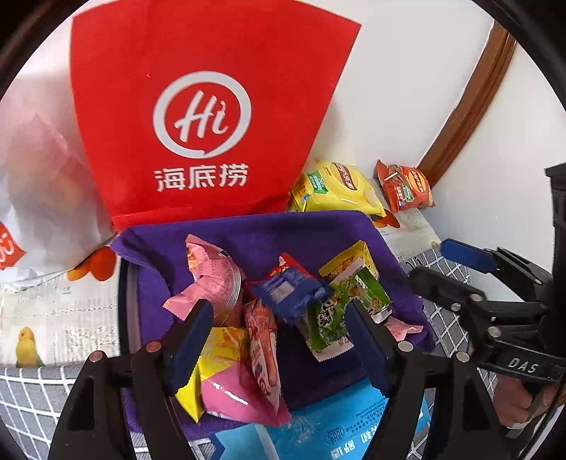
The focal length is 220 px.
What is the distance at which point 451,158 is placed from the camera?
0.415m

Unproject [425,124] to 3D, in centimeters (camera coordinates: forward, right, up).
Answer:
(36.7, 34.4, 28.6)

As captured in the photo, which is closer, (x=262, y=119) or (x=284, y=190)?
(x=262, y=119)

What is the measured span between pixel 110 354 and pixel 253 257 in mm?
201

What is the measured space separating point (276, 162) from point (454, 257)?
19.7cm

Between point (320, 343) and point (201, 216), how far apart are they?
18.8cm

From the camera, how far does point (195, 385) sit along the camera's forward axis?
116 mm

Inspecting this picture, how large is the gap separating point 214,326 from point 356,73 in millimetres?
378

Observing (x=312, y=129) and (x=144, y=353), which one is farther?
(x=312, y=129)

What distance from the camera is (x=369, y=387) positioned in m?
0.144

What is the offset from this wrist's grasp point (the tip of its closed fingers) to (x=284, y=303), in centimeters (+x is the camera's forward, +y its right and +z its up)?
(4.5, 0.5, -1.3)

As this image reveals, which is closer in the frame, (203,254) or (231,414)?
(231,414)

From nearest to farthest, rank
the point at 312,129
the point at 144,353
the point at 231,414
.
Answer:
the point at 144,353, the point at 231,414, the point at 312,129

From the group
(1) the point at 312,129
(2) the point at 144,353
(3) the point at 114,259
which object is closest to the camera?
(2) the point at 144,353

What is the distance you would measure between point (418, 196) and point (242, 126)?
1.460 feet

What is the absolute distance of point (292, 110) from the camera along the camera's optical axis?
0.169 m

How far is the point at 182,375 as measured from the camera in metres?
0.067

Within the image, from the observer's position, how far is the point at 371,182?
0.469 meters

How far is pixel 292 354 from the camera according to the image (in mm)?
197

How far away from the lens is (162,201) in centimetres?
20.6

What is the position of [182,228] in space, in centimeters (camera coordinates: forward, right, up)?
(22.6, -10.8, 1.9)

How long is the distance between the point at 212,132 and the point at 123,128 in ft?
0.263

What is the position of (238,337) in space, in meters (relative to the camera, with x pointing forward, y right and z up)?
(0.148, -0.029, -0.067)

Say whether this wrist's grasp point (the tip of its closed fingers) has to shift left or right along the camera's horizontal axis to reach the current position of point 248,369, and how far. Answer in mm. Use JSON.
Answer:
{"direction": "left", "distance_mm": 21}

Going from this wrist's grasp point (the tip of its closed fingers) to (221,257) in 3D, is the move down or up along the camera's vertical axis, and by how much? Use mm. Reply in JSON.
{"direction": "up", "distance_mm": 24}

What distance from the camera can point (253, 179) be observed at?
0.225 metres

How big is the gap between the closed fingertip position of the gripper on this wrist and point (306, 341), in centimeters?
9.7
